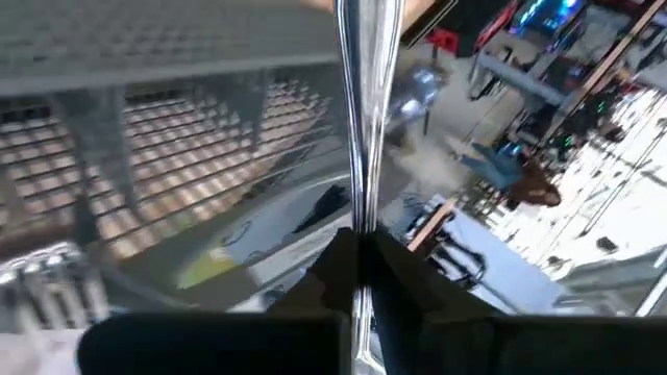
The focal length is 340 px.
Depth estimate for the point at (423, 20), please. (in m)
about 0.535 metres
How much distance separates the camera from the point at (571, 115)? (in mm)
about 2947 millimetres
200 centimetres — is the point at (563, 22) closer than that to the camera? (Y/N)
N
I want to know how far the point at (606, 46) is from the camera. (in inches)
about 120.6 inches
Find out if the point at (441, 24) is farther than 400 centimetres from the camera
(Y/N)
N
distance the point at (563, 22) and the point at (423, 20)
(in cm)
about 327.7 centimetres
